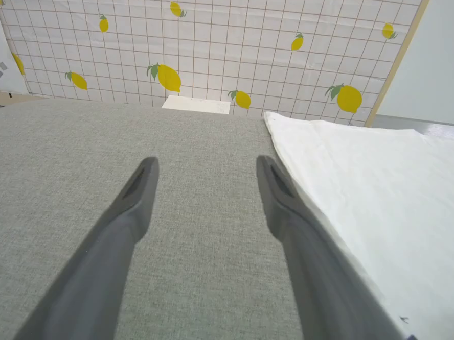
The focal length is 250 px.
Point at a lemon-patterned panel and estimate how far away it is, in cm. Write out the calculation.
Pixel: (203, 38)
Edges: (10, 49), (407, 49)
Size in the image = 407 - 10 = 397 px
Actual size: about 129.5 cm
Depth = focal length * actual size / size in the image = 250 * 129.5 / 397 = 81.5 cm
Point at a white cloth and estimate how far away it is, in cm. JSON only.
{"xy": [408, 202], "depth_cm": 22.6}
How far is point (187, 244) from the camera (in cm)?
18.5
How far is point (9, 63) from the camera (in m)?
0.923
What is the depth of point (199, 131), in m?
0.318
